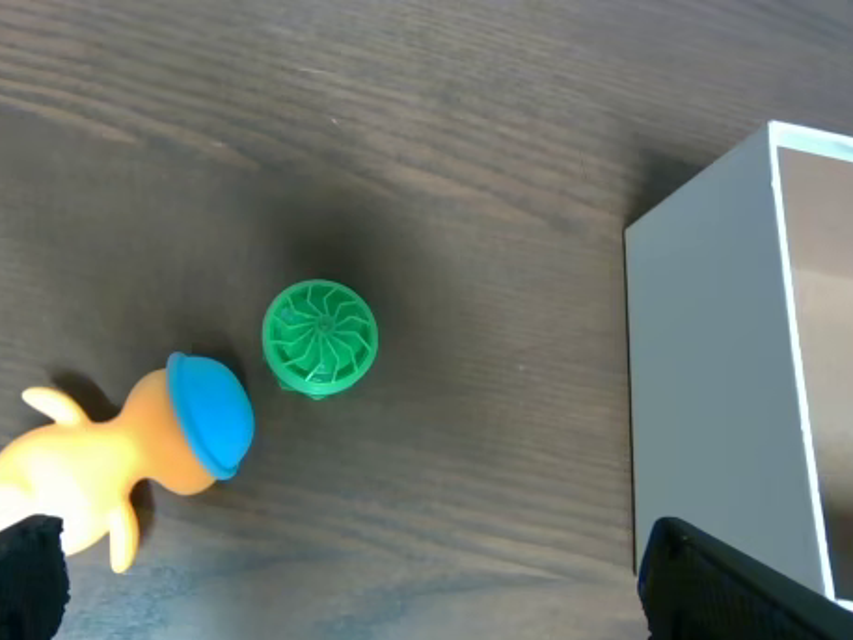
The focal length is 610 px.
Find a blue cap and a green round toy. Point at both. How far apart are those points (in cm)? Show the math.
Blue cap: pixel (215, 412), depth ≈ 23.3 cm
Green round toy: pixel (317, 324), depth ≈ 26.6 cm
Offset in the image plane ≈ 5.1 cm
Depth offset = 26.6 - 23.3 = 3.3 cm
Distance = √(offset in the image plane² + depth offset²) = √(5.1² + 3.3²) = 6.1 cm
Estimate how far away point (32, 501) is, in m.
0.210
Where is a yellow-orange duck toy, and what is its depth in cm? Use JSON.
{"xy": [66, 473], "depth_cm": 21.7}
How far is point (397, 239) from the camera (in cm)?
31.6
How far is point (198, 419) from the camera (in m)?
0.226
